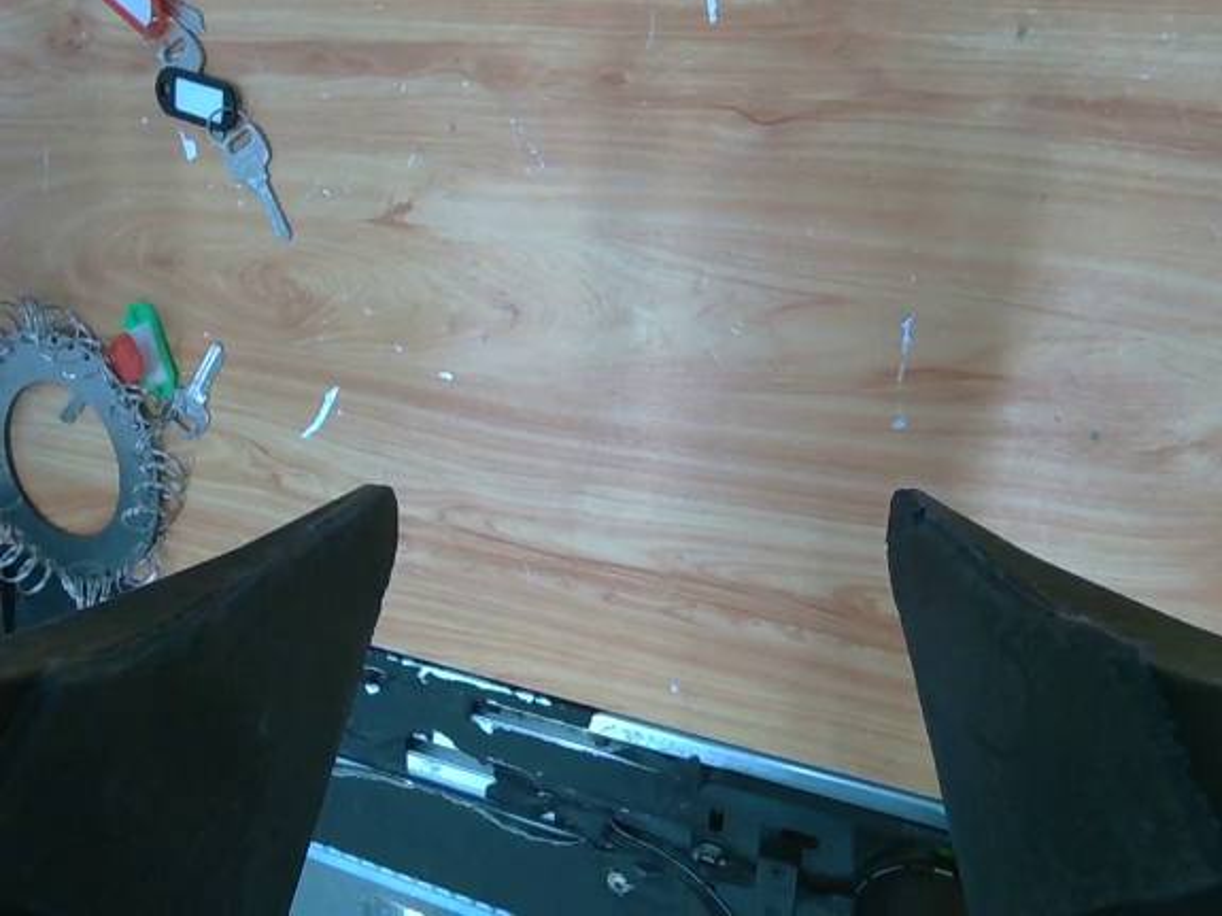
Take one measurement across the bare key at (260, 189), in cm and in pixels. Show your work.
Actual span: about 5.0 cm
Opposite edges: (237, 126), (276, 234)
Apparent span = sqrt((276 - 237)^2 + (234 - 126)^2) = 115 px
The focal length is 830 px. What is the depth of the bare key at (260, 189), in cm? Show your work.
Distance = focal length * actual span / apparent span = 830 * 5.0 / 115 = 36.1 cm
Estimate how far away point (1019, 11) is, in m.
0.265
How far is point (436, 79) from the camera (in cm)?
33.4
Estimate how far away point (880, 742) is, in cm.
32.3
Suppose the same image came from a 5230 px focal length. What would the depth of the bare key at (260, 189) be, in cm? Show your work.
Distance = focal length * actual span / apparent span = 5230 * 5.0 / 115 = 227.4 cm
